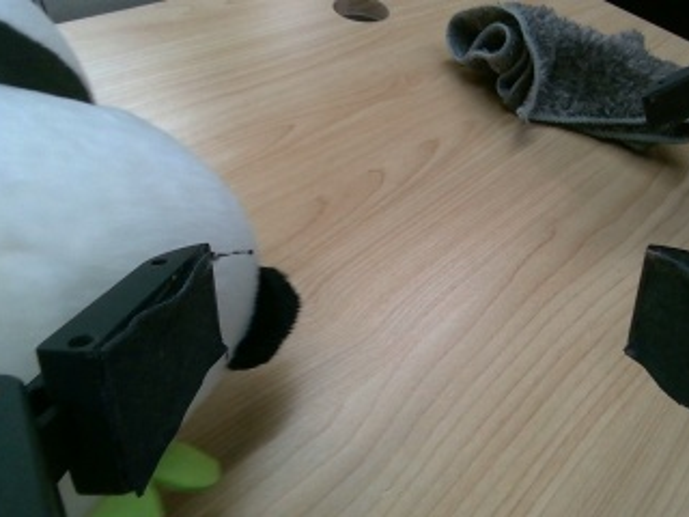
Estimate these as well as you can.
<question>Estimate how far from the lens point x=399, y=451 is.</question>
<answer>Maybe 17.7cm.</answer>
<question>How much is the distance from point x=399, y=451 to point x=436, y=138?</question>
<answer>Estimated: 19.8cm.</answer>
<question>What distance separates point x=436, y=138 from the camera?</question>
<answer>30.0cm.</answer>
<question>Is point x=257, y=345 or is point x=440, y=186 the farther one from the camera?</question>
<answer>The more distant is point x=440, y=186.</answer>
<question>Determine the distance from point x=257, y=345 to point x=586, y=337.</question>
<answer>That's roughly 15.6cm.</answer>
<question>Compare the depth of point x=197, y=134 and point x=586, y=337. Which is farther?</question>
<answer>Point x=197, y=134.</answer>
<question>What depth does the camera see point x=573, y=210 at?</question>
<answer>It's roughly 26.8cm from the lens.</answer>
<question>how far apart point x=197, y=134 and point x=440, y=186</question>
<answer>Straight line: 14.6cm.</answer>
